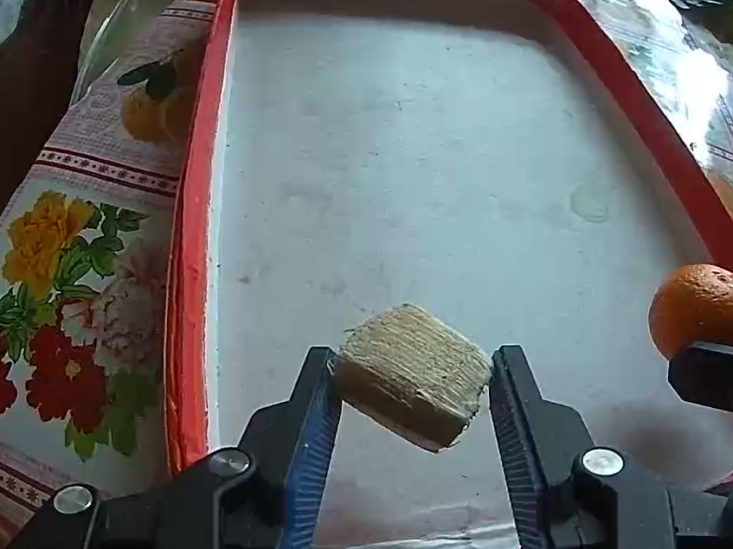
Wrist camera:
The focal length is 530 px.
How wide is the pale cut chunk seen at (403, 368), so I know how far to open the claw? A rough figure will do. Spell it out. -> three centimetres
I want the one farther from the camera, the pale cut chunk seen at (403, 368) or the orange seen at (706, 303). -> the orange
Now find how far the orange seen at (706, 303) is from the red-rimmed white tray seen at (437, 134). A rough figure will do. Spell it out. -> fourteen centimetres
